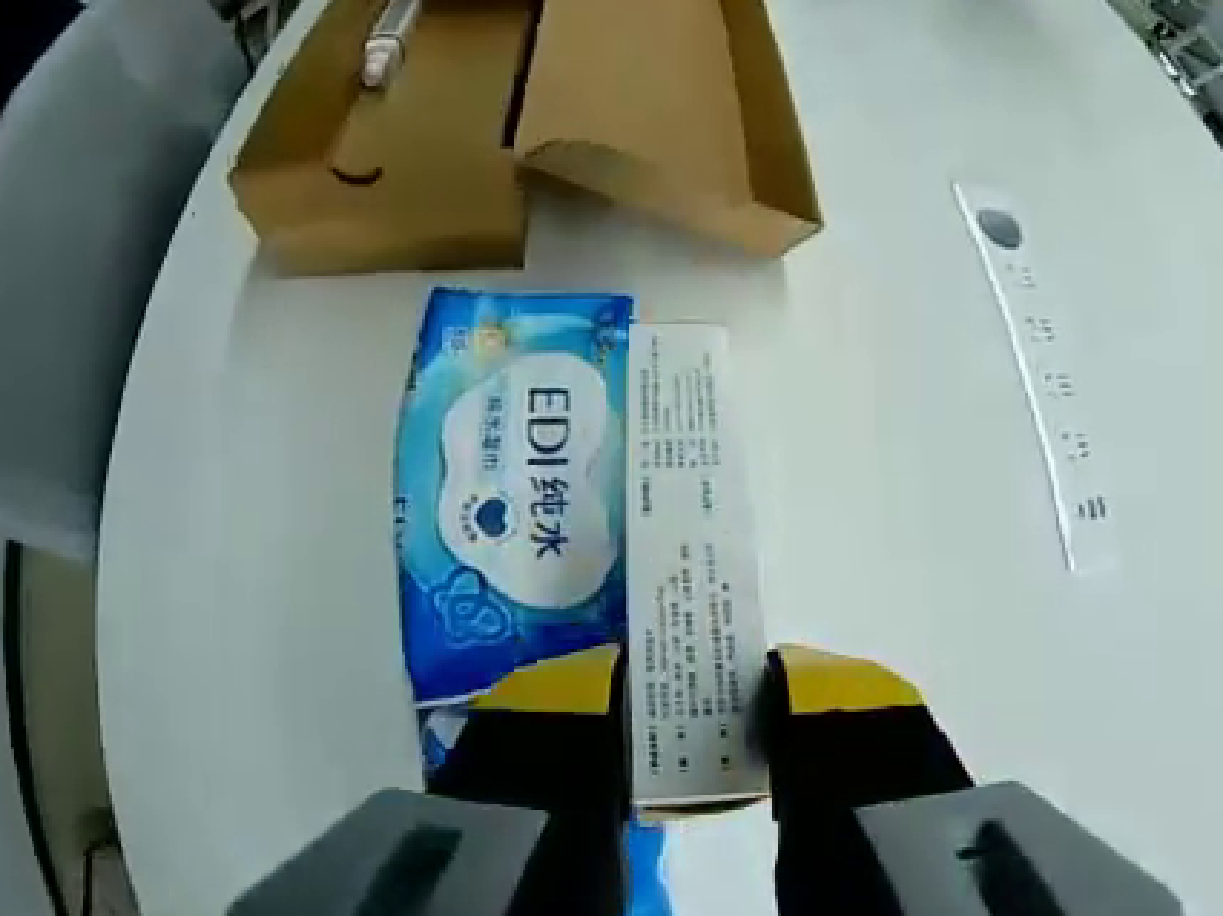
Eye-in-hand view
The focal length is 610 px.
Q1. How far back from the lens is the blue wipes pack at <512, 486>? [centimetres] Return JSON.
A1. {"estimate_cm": 24.0}

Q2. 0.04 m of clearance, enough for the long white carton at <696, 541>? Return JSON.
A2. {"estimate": true}

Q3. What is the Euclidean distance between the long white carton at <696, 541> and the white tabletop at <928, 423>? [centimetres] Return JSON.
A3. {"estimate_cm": 23.8}

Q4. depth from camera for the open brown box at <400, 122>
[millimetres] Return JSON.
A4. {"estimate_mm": 357}

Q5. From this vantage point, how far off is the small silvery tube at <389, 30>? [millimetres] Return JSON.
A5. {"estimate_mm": 360}

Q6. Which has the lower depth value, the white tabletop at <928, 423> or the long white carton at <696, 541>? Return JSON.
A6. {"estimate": "long white carton"}

